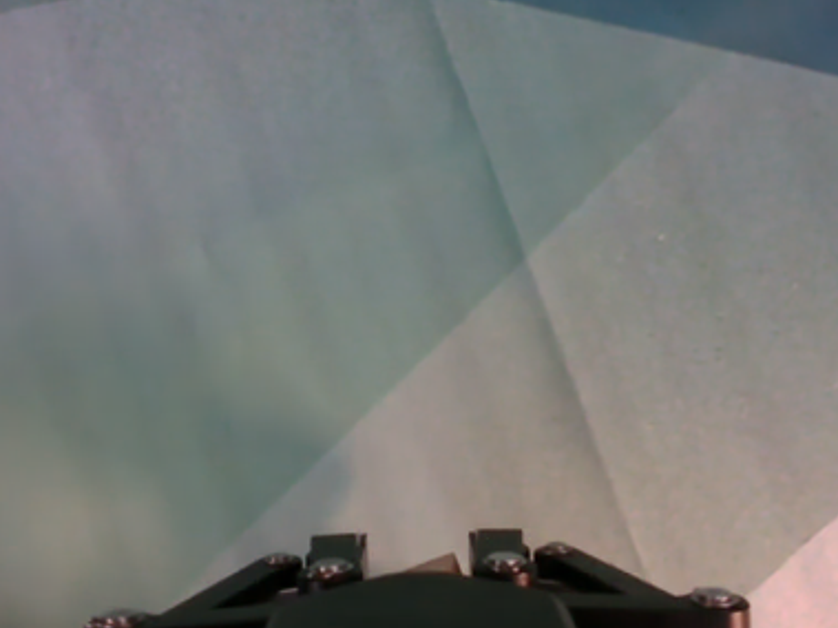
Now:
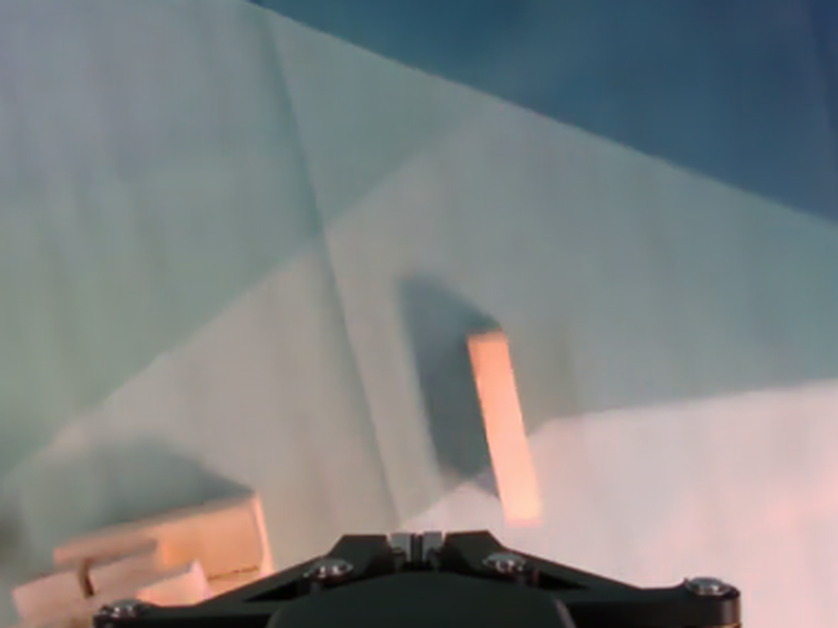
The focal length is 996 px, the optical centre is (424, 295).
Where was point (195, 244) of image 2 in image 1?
[362, 290]
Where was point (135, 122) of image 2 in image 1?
[271, 145]
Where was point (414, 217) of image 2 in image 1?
[641, 221]
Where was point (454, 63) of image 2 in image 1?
[669, 15]
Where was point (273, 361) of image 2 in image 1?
[477, 432]
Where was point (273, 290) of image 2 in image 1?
[467, 338]
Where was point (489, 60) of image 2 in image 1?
[714, 6]
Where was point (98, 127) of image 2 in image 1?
[225, 156]
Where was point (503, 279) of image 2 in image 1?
[768, 288]
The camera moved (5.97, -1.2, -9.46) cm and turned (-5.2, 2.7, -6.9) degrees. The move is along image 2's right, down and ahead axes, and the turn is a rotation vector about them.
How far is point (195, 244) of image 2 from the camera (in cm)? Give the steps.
Same point in image 1: (362, 290)
Lens distortion: small
Corrected for the turn = (362, 290) rotated by (5.2, -2.7, 6.9) degrees = (321, 189)
Parallax in x = 321 - 195 = 126 px
Pixels from centre = 321 - 424 = -103 px
Depth = (focal length * move right - pixels from centre * move ahead) / parallax = (996 * 5.97 - (-103) * (-9.46)) / 126 = (5946.12 - 974.38) / 126 = 4971.74 / 126 = 39.5 cm
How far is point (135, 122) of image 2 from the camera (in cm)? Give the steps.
Same point in image 1: (271, 145)
Lens distortion: small
Corrected for the turn = (271, 145) rotated by (5.2, -2.7, 6.9) degrees = (245, 29)
Parallax in x = 245 - 135 = 110 px
Pixels from centre = 245 - 424 = -179 px
Depth = (focal length * move right - pixels from centre * move ahead) / parallax = (996 * 5.97 - (-179) * (-9.46)) / 110 = (5946.12 - 1693.34) / 110 = 4252.78 / 110 = 38.7 cm
